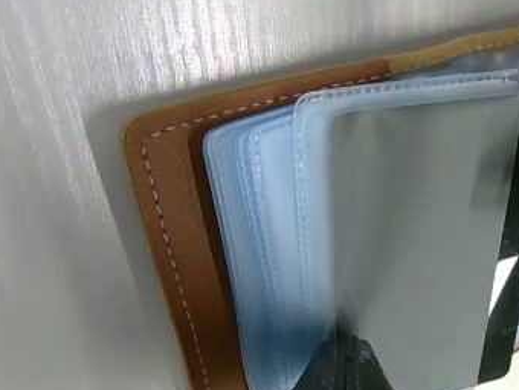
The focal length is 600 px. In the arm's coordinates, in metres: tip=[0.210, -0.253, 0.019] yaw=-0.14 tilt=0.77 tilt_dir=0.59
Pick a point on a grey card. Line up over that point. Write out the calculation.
Grey card: at (419, 239)
Spot straight below the gripper: (325, 340)
Offset right in the image ≈ 0.019 m
Offset up in the image ≈ 0.027 m
Image right, in the arm's axes = (cos(yaw), sin(yaw)) = (cos(-0.14), sin(-0.14)) = (0.990, -0.140)
Image up, in the arm's axes = (-sin(yaw), cos(yaw)) = (0.140, 0.990)
Move = offset right * image right + offset up * image up = 0.019 * (0.990, -0.140) + 0.027 * (0.140, 0.990) = (0.023, 0.024) m
Target = tip + move = (0.210, -0.253) + (0.023, 0.024) = (0.233, -0.229) m
Length of the move = sqrt(0.023^2 + 0.024^2) = 0.033 m
Lined up already (within 0.02 m)? 0.033 >= 0.02, so no
